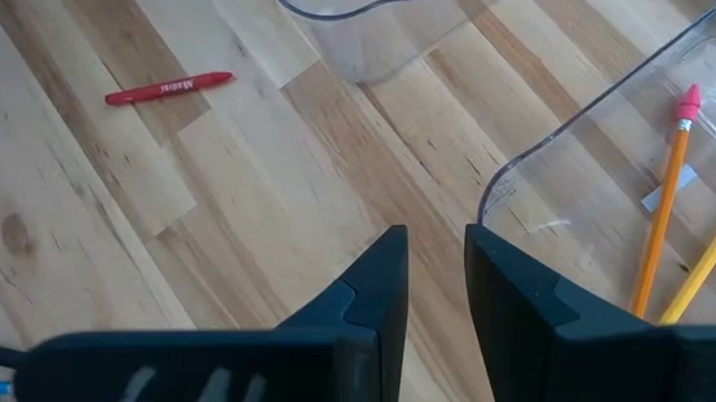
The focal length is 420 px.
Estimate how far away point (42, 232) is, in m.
0.278
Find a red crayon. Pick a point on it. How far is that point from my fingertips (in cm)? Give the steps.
Where the fingertips would meet: at (442, 242), depth ≈ 10.9 cm
Red crayon: at (169, 89), depth ≈ 29.2 cm
Ahead = object depth - fingertip depth = 29.2 - 10.9 = 18.3 cm
Right of the fingertips ≈ -17.2 cm
Down from the fingertips ≈ -7.5 cm
Total distance = √(ahead² + right² + down²) = √(18.3² + (-17.2)² + (-7.5)²) = 26.2 cm
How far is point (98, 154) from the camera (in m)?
0.287
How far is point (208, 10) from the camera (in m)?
0.303
